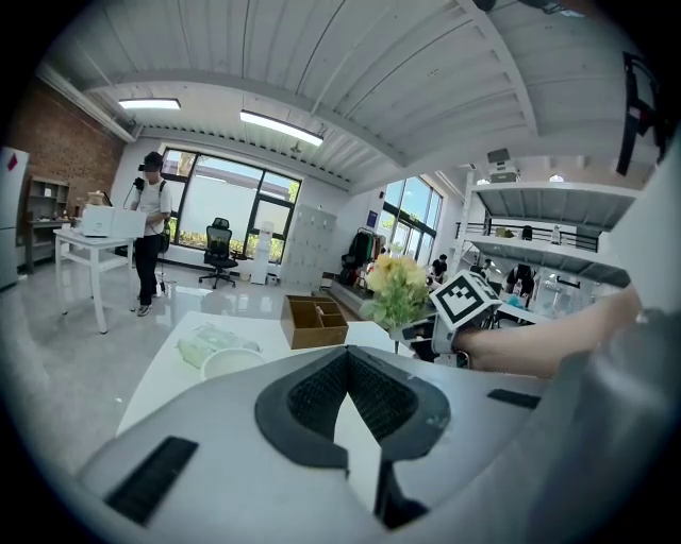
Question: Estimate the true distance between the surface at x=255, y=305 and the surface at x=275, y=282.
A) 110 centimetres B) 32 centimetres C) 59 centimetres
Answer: A

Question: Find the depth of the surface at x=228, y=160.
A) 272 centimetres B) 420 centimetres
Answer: A

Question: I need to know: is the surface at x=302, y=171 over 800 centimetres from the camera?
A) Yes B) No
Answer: B

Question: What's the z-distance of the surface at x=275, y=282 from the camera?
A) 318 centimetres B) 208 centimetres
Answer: A

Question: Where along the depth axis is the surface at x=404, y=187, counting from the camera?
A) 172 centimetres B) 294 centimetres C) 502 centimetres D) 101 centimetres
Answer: C

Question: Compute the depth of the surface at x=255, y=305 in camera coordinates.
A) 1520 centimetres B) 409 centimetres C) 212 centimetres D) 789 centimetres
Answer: C

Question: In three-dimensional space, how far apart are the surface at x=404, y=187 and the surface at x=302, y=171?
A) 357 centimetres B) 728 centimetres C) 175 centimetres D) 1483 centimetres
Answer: A

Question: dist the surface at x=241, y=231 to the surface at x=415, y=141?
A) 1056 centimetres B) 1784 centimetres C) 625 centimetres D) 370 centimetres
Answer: D

